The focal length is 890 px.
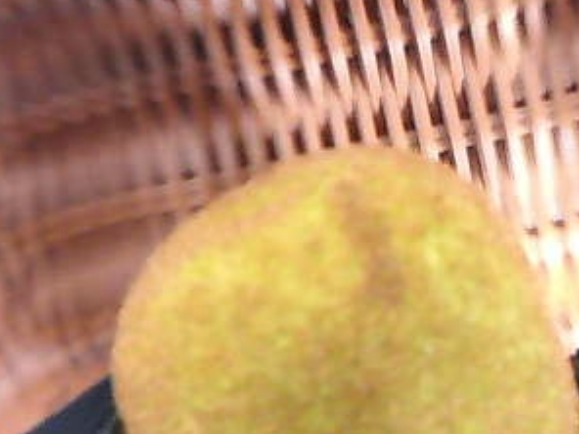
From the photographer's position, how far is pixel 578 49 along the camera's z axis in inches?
6.51

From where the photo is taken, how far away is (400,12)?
0.167m

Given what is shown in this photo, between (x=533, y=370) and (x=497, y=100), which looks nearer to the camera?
(x=533, y=370)

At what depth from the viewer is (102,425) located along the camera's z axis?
0.105m

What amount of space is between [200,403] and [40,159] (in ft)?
0.315

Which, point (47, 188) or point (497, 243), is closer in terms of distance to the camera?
point (497, 243)

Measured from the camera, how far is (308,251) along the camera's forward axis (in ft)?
0.323

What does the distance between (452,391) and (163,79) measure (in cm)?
10.0

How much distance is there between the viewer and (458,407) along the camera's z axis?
9.5 centimetres

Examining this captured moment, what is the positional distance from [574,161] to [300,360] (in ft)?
0.318

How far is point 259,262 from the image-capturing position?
99 mm

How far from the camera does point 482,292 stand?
0.319 ft

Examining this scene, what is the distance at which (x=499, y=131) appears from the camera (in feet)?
0.558

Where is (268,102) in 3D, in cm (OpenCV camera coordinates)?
(-0.4, -2.2, 17.3)

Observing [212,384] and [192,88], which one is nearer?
[212,384]

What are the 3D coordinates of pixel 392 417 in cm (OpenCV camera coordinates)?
(1.1, 2.1, 9.5)

